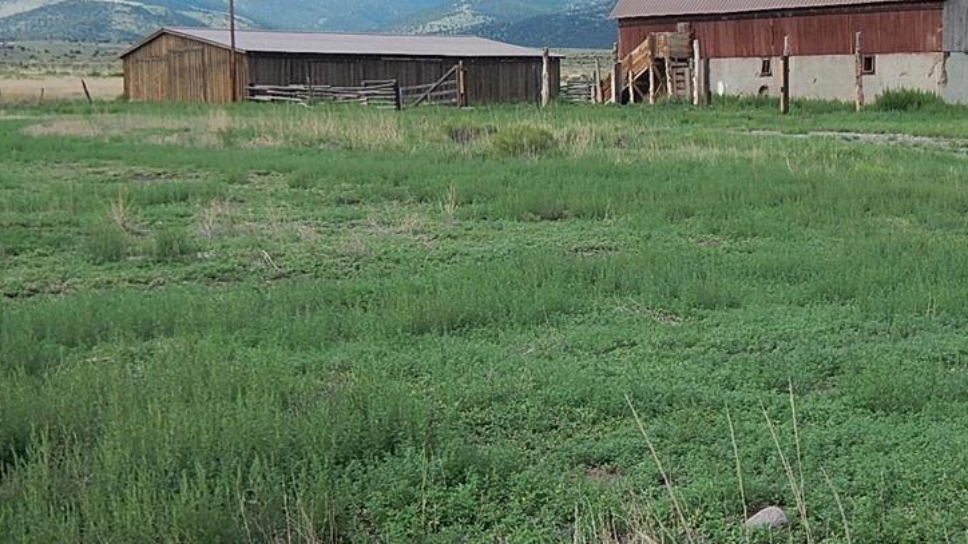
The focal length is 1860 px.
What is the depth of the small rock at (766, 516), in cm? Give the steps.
Opposite edges: (744, 523), (787, 516)
True span ≈ 17.5 cm
Span in pixels = sqrt((787 - 744)^2 + (523 - 516)^2) = 44 px
Depth = focal length * true span / span in pixels = 1860 * 17.5 / 44 = 739.8 cm
